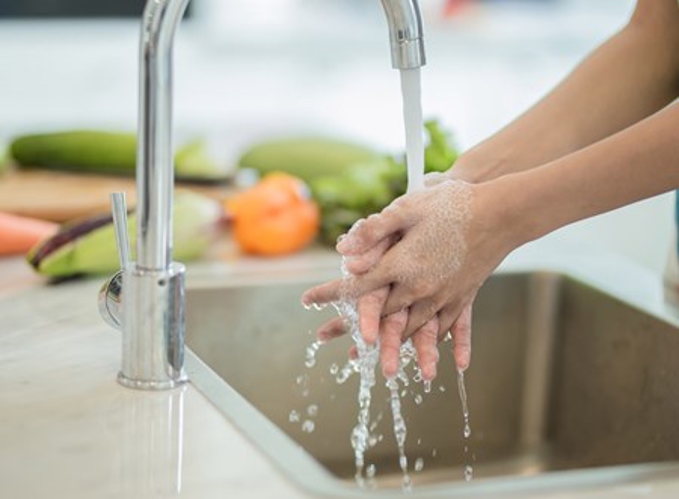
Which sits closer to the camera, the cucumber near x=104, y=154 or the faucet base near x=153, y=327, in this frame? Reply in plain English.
Of the cucumber near x=104, y=154 and the faucet base near x=153, y=327, nearest the camera position is the faucet base.
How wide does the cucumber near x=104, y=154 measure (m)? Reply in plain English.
The width across the cucumber near x=104, y=154 works out to 0.04 m.
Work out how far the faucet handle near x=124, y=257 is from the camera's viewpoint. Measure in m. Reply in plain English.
The camera is separated from the faucet handle near x=124, y=257 by 1.50 m.
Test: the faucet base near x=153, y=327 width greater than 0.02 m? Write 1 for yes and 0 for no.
1
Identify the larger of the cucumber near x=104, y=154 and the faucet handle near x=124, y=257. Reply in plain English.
Between the cucumber near x=104, y=154 and the faucet handle near x=124, y=257, the one that would be longer end to end is the cucumber.
